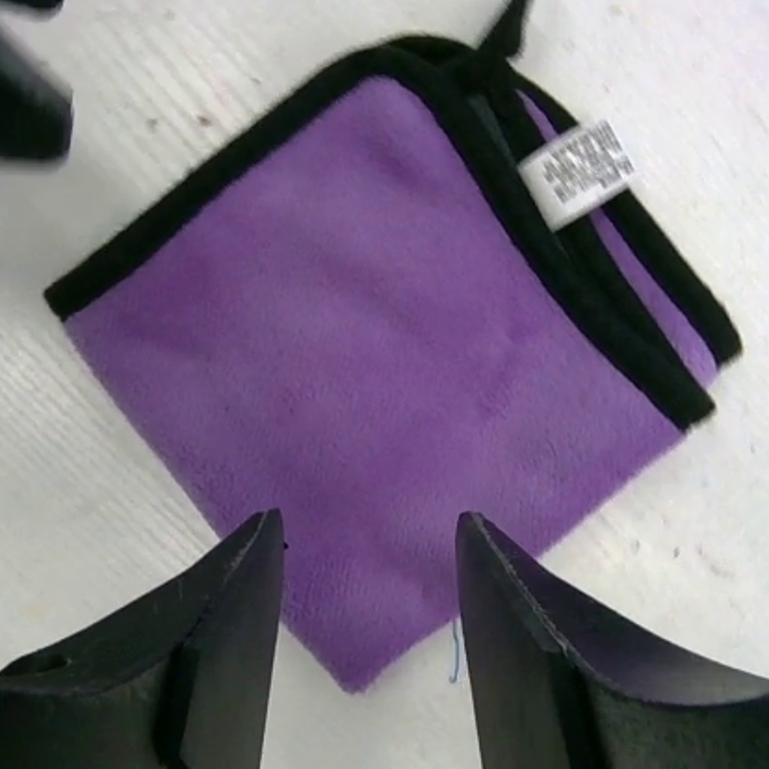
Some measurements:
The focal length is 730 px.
[INFO] depth to the purple cloth at pixel <342, 355>: 8.4 inches
[INFO] the small white label at pixel <580, 169> grip opening: 1.2 inches
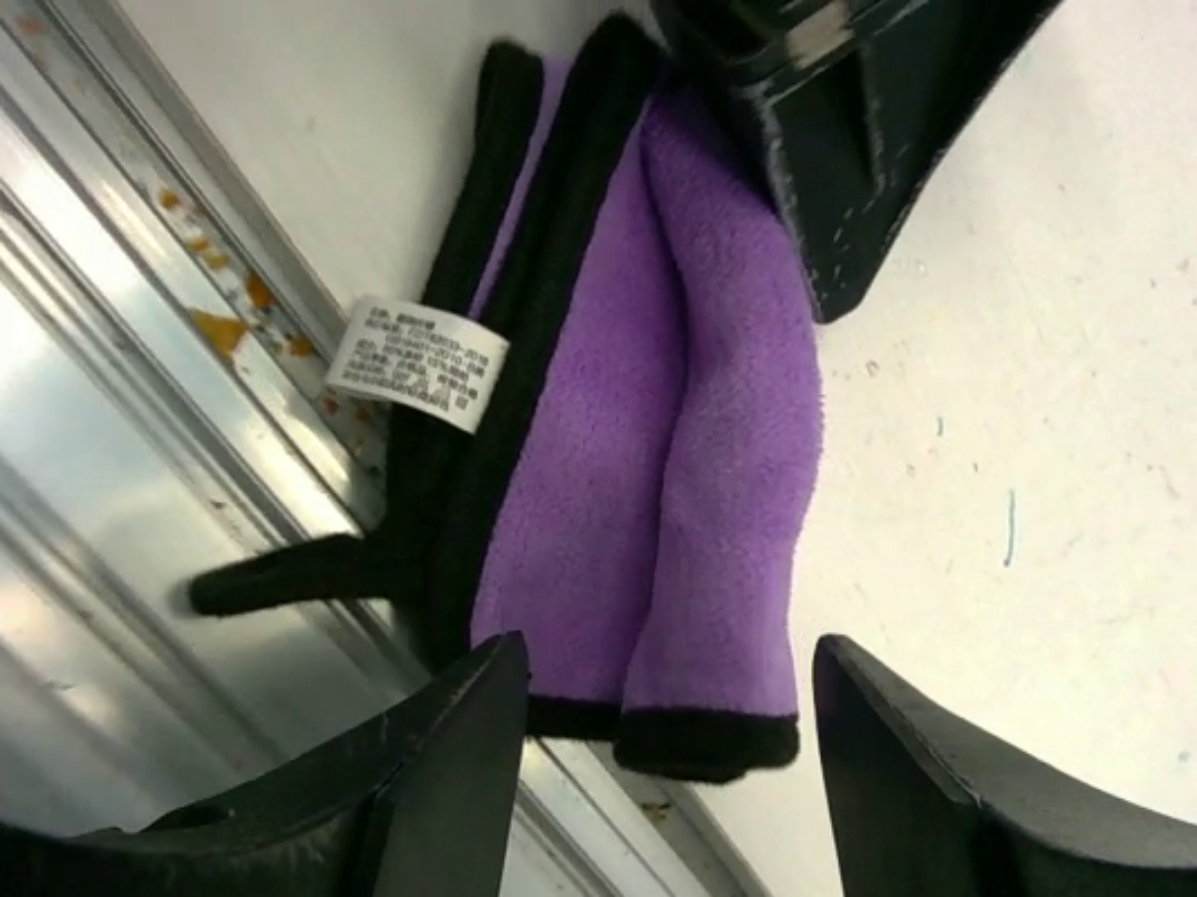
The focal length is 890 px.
[INFO] depth to the white care label at pixel <418, 357>: 6.6 inches
[INFO] the white care label at pixel <418, 357> grip opening: 0.8 inches
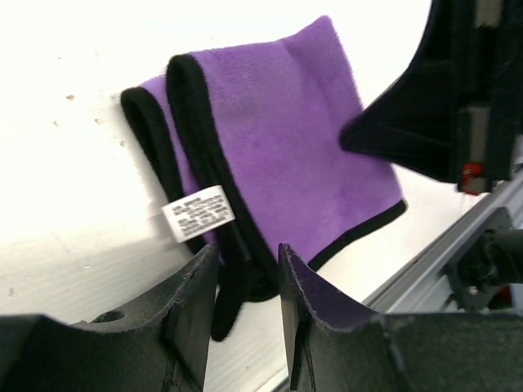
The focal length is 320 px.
[INFO] depth to the purple towel at pixel <260, 110>: 7.7 inches
